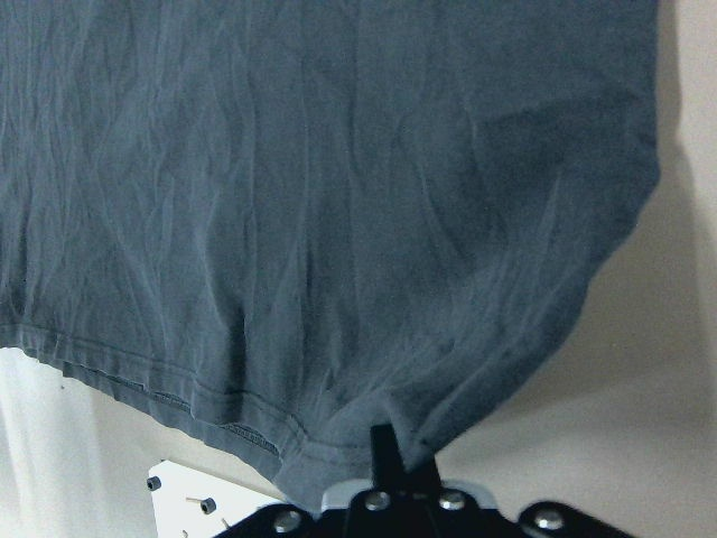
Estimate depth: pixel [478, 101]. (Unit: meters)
0.192

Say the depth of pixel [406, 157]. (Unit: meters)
0.216

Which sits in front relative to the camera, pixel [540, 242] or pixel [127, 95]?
pixel [540, 242]

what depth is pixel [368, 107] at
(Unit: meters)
0.223

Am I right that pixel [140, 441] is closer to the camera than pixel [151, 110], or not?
No.

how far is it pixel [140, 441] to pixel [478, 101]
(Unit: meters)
0.356

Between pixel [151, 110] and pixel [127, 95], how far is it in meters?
0.031

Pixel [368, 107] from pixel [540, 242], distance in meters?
0.094

